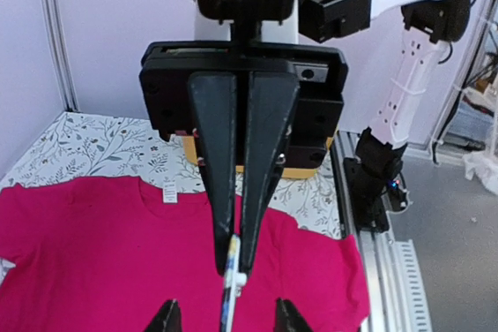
The forward distance from the fingertips along the gripper's pointing direction to the red cloth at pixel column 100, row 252 is 26cm.
The TCP must translate sideways to align with the red cloth, by 20cm left.
